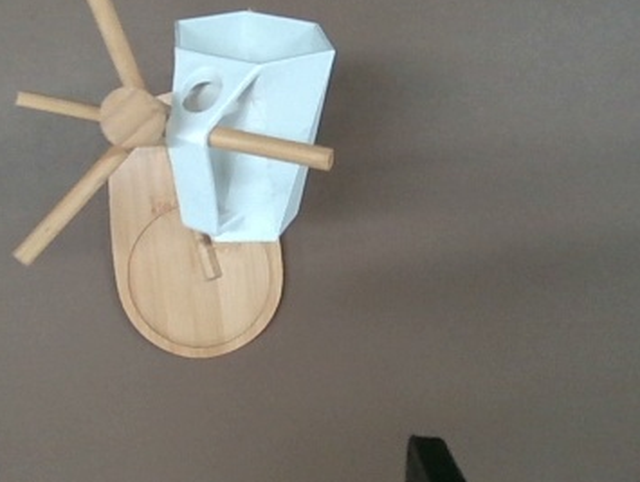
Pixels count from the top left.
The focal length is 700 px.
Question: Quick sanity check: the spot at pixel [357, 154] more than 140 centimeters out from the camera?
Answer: No.

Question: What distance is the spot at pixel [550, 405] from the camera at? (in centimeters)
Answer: 62.2 centimeters.

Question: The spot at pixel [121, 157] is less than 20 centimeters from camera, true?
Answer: No.

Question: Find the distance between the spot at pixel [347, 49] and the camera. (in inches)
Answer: 22.1 inches.

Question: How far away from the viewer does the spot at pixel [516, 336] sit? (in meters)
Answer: 0.610 meters.

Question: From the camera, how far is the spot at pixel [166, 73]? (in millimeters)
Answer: 548 millimeters.

